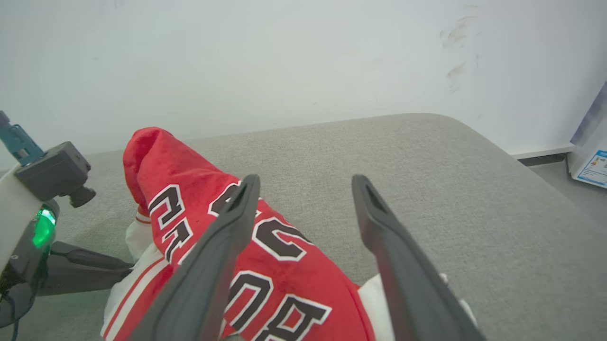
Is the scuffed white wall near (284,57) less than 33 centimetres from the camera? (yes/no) No
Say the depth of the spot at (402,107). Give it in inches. 24.5 inches
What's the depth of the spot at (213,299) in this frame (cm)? 6.0 centimetres
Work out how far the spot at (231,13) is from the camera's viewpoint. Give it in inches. 18.6 inches
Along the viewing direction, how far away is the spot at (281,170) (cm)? 32.5 centimetres
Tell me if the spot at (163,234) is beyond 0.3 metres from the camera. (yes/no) No
